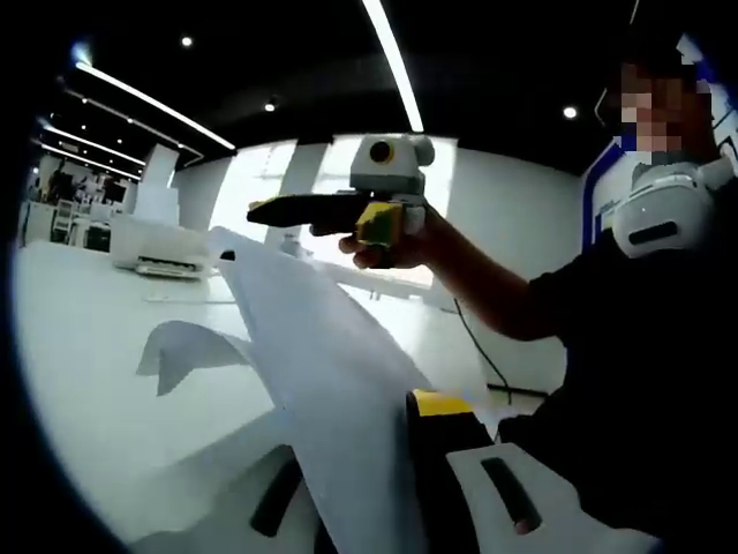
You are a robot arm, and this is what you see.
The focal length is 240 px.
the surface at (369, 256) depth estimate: 0.273 metres
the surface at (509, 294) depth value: 0.347 metres
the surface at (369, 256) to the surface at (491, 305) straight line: 0.207 metres
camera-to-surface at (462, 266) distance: 0.331 metres
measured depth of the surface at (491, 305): 0.350 metres
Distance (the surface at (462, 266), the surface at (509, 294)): 0.096 metres
